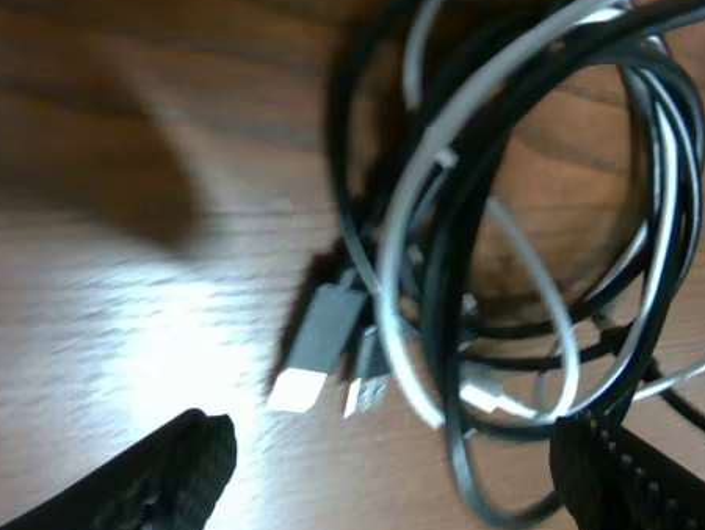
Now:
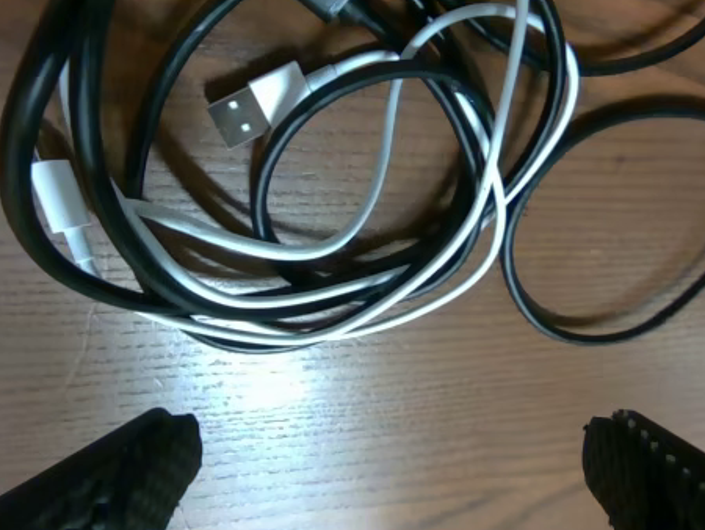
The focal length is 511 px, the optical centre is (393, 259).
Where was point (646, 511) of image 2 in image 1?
on the gripper
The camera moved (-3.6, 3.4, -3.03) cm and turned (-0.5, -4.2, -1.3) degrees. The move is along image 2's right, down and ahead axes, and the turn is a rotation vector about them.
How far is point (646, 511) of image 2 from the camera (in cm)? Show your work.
Match in image 1: it moves with the camera, so can't triangulate
Estimated depth ≈ 8.2 cm
